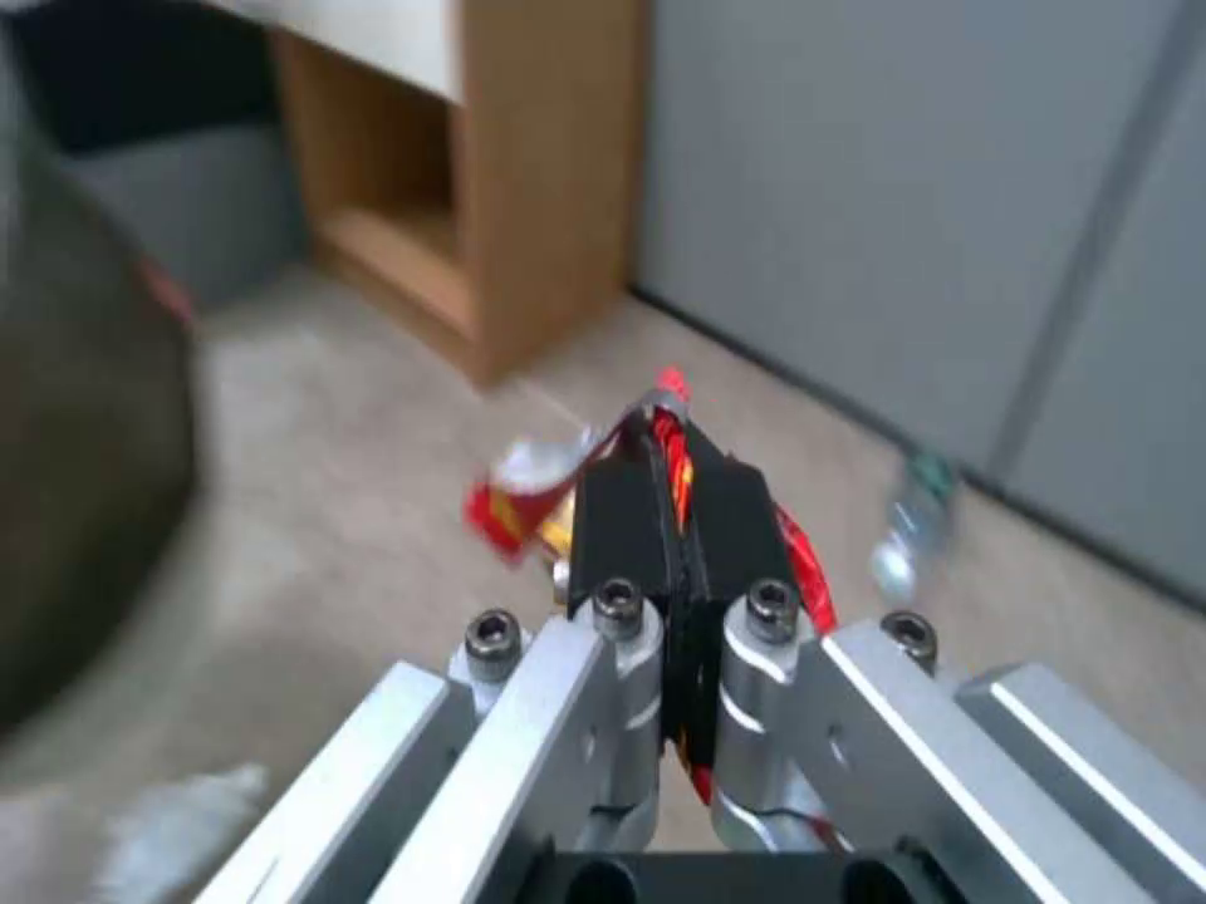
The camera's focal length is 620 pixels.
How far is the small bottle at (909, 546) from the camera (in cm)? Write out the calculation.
Actual size ≈ 15.7 cm
Edges: (890, 602), (941, 459)
Size in pixels = √((941 − 890)² + (602 − 459)²) = 152 px
Distance from the camera = focal length × actual size ÷ size in pixels = 620 × 15.7 ÷ 152 = 64.0 cm
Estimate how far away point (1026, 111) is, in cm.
59.1
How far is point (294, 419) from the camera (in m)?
0.746
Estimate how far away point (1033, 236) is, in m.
0.623
